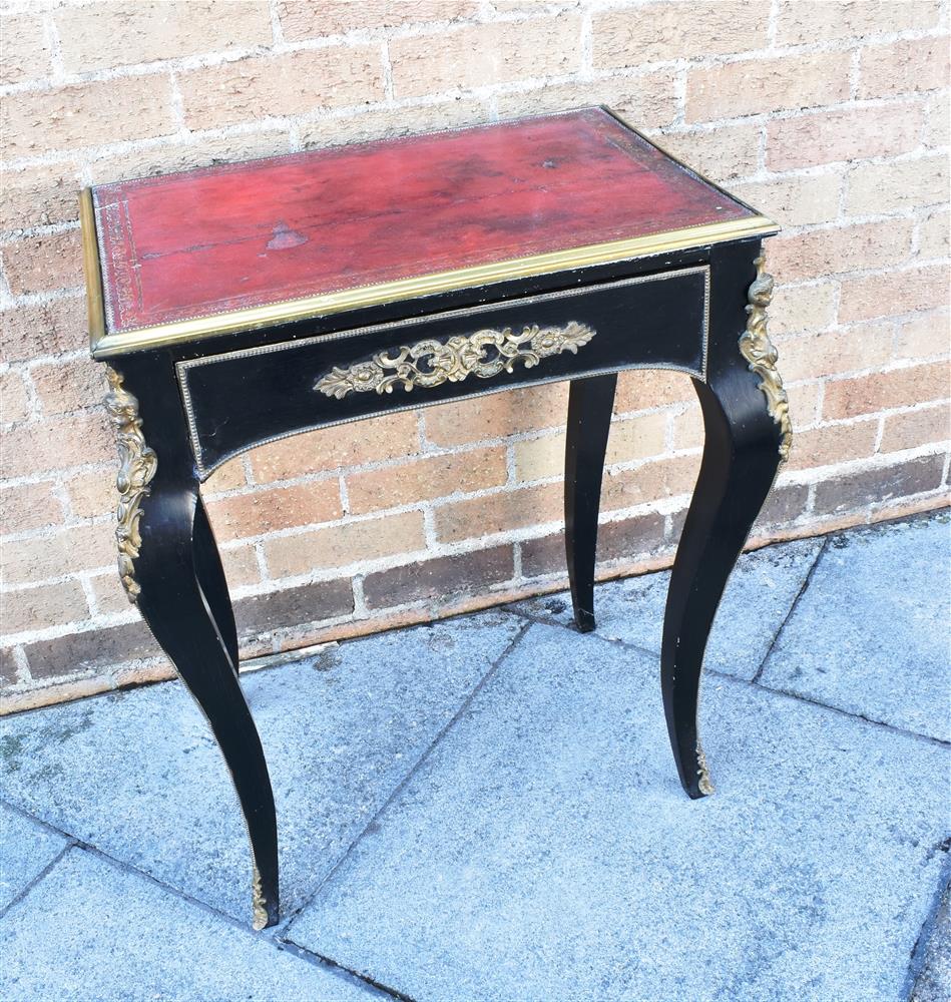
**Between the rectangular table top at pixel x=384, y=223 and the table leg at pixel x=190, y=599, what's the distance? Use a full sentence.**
Measured point to point, the rectangular table top at pixel x=384, y=223 and the table leg at pixel x=190, y=599 are 0.41 meters apart.

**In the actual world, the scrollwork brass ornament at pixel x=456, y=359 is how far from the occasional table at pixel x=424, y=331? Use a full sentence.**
The estimated distance from the occasional table at pixel x=424, y=331 to the scrollwork brass ornament at pixel x=456, y=359 is 0.04 meters.

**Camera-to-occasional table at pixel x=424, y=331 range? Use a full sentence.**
The camera sees the occasional table at pixel x=424, y=331 at a depth of 1.56 meters.

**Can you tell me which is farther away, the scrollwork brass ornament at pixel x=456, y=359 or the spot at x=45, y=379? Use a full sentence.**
When the scrollwork brass ornament at pixel x=456, y=359 and the spot at x=45, y=379 are compared by camera distance, the farther is the spot at x=45, y=379.

